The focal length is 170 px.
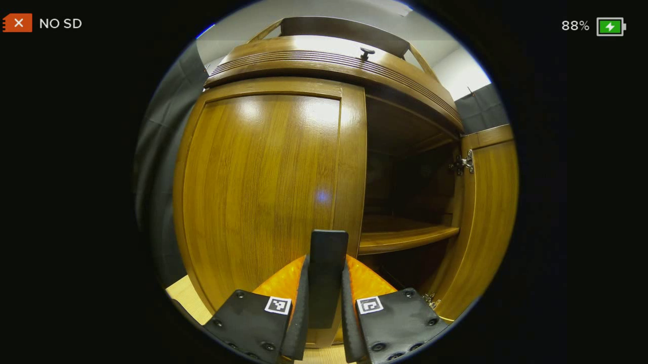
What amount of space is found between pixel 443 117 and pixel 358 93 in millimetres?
183

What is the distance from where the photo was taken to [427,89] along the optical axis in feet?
0.643

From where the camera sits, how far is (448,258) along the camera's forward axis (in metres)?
0.246

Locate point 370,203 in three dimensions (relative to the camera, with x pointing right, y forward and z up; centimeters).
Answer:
(16.2, 53.1, -7.3)

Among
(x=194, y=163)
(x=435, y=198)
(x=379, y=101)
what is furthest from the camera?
(x=435, y=198)

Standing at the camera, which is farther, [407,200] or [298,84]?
[407,200]

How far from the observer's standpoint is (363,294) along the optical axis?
0.074m

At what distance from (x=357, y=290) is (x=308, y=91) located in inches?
8.37

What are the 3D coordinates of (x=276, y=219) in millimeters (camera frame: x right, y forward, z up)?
(-45, 146, -38)

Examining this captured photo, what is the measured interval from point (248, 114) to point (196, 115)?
0.081 m

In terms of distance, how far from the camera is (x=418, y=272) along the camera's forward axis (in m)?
0.326

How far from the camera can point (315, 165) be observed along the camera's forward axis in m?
0.154

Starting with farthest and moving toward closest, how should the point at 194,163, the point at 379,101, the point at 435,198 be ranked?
the point at 435,198 > the point at 379,101 > the point at 194,163

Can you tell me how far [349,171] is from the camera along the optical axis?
6.20 inches

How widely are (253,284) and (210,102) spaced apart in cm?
25.3

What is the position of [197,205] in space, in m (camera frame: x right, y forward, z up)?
(-0.138, 0.136, -0.026)

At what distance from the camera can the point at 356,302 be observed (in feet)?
0.210

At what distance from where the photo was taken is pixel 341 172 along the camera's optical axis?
6.16 inches

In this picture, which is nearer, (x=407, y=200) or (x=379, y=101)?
(x=379, y=101)

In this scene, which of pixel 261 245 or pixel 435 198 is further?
pixel 435 198

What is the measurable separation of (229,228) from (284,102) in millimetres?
161

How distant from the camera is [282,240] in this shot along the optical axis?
14.5 centimetres

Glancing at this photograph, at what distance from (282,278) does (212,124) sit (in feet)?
0.619
